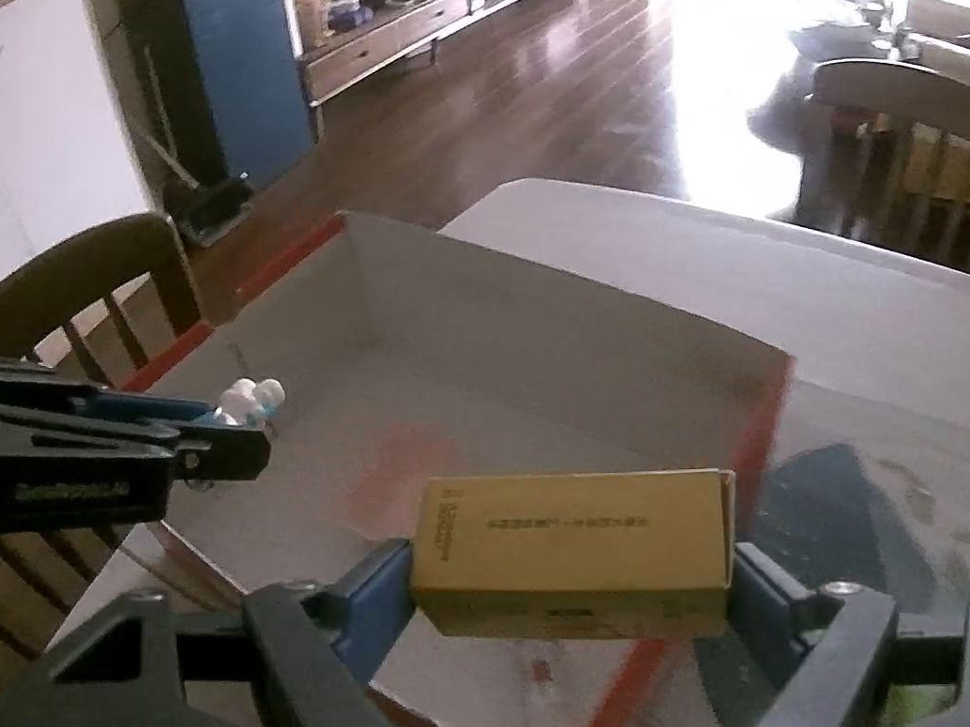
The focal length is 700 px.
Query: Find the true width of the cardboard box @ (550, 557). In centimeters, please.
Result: ~3.3 cm
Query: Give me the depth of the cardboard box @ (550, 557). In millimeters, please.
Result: ~132 mm
